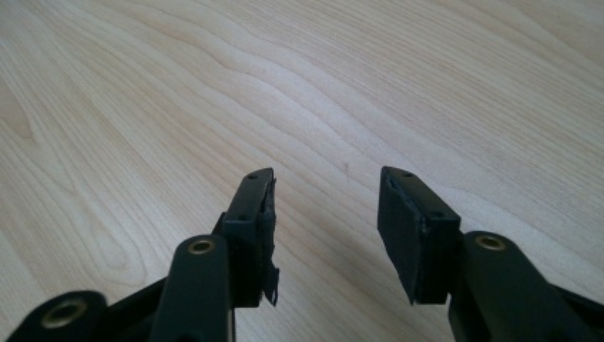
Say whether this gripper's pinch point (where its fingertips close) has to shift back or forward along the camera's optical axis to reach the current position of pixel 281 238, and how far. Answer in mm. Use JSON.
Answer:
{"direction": "forward", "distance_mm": 30}

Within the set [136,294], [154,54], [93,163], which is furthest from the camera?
[154,54]

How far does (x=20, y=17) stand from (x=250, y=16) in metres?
0.173

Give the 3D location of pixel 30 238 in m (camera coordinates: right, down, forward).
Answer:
(-0.138, 0.035, 0.157)

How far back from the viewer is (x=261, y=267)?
0.244 feet

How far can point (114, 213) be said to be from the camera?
156 millimetres

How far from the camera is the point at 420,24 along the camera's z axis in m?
0.178

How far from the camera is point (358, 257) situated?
136 millimetres

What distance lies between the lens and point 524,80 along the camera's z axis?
158 mm

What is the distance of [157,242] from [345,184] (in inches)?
3.72

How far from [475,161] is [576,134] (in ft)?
0.161

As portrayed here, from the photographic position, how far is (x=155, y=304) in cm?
6.5

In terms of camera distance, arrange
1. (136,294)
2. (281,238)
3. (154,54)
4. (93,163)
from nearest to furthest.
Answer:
(136,294)
(281,238)
(93,163)
(154,54)

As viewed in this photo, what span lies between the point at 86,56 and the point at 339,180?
0.184 meters

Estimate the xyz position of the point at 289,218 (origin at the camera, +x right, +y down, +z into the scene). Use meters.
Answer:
(-0.005, 0.022, 0.145)

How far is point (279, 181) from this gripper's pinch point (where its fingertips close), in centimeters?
4.5

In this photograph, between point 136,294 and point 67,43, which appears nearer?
point 136,294

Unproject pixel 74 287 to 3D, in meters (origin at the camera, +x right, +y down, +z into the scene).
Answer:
(-0.107, 0.055, 0.145)

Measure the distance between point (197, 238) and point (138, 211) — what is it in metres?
0.103

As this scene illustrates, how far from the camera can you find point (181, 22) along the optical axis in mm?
201

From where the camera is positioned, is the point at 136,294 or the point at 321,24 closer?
the point at 136,294

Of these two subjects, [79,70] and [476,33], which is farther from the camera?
[79,70]

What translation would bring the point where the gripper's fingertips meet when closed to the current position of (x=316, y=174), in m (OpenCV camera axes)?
(-0.001, -0.005, 0.039)

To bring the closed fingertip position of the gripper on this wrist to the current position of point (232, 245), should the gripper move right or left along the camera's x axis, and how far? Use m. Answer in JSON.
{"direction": "left", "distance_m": 0.025}

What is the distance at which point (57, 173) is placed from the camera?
0.555 ft

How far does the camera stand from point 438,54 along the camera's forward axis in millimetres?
169
